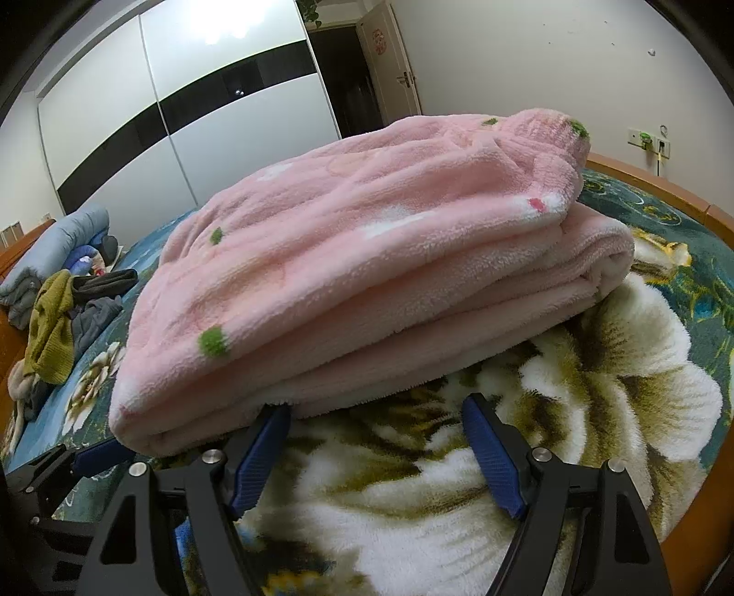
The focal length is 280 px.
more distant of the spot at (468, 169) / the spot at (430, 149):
The spot at (430, 149).
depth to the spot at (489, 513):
7.3 cm.
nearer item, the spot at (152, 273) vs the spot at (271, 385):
The spot at (271, 385).
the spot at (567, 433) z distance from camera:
8.2 cm.
